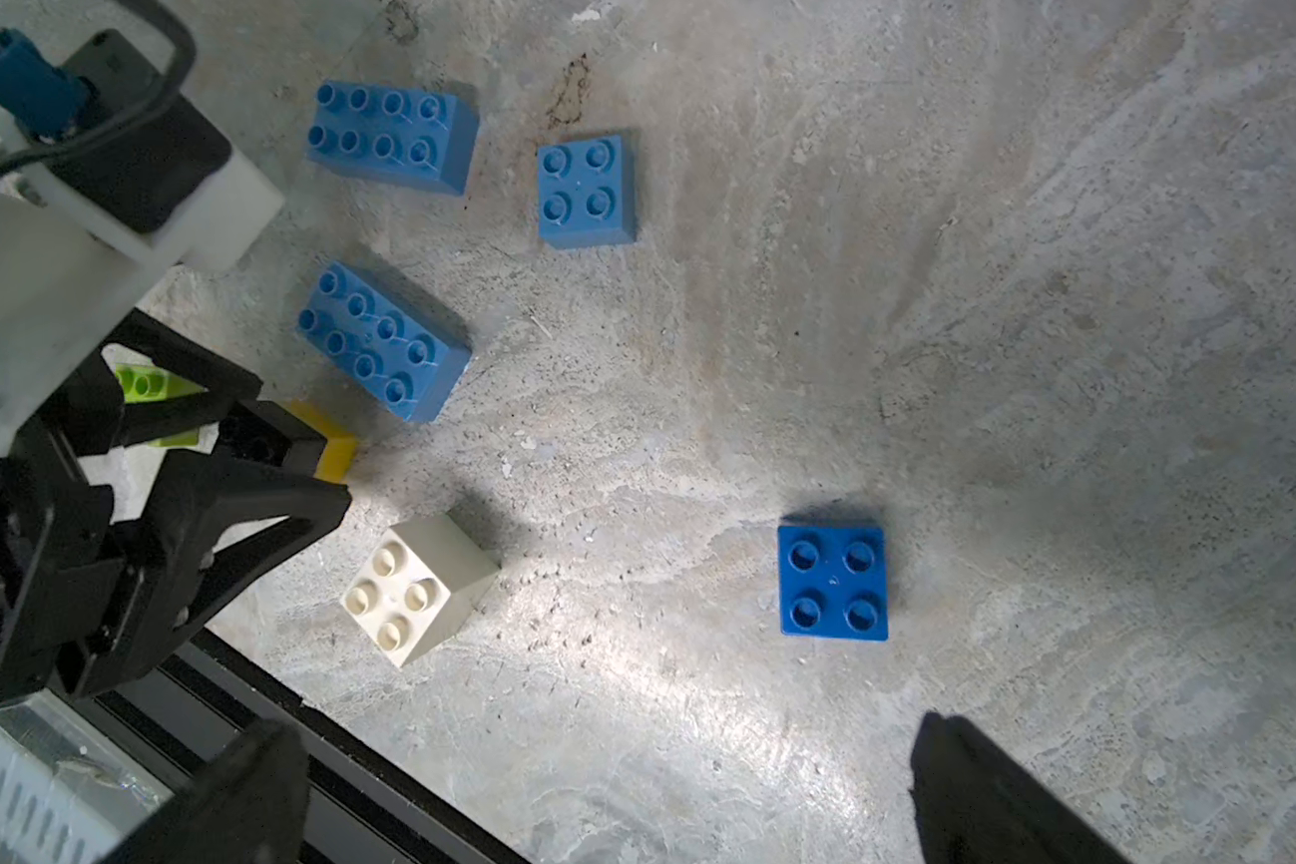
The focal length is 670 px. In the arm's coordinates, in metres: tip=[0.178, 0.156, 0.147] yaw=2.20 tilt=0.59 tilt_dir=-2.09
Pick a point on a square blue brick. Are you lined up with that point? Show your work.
Square blue brick: pixel (589, 213)
Going straight down, the gripper lands at: (709, 554)
Offset right in the image ≈ -0.039 m
Offset up in the image ≈ 0.111 m
Image right, in the arm's axes = (cos(yaw), sin(yaw)) = (cos(2.20), sin(2.20)) = (-0.589, 0.808)
Image up, in the arm's axes = (-sin(yaw), cos(yaw)) = (-0.808, -0.589)
Move = offset right × image right + offset up × image up = -0.039 × (-0.589, 0.808) + 0.111 × (-0.808, -0.589) = (-0.067, -0.097) m
Target = tip + move = (0.178, 0.156) + (-0.067, -0.097) = (0.111, 0.059) m
Length of the move = √((-0.067)² + (-0.097)²) = 0.118 m
Lined up (within 0.02 m)? 0.118 ≥ 0.02, so no
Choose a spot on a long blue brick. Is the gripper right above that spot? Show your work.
Long blue brick: pixel (382, 341)
Going straight down, the gripper lands at: (709, 554)
Offset right in the image ≈ -0.118 m
Offset up in the image ≈ 0.070 m
Image right, in the arm's axes = (cos(yaw), sin(yaw)) = (cos(2.20), sin(2.20)) = (-0.589, 0.808)
Image up, in the arm's axes = (-sin(yaw), cos(yaw)) = (-0.808, -0.589)
Move = offset right × image right + offset up × image up = -0.118 × (-0.589, 0.808) + 0.070 × (-0.808, -0.589) = (0.013, -0.137) m
Target = tip + move = (0.178, 0.156) + (0.013, -0.137) = (0.191, 0.019) m
Length of the move = √(0.013² + (-0.137)²) = 0.138 m
Lined up (within 0.02 m)? 0.138 ≥ 0.02, so no
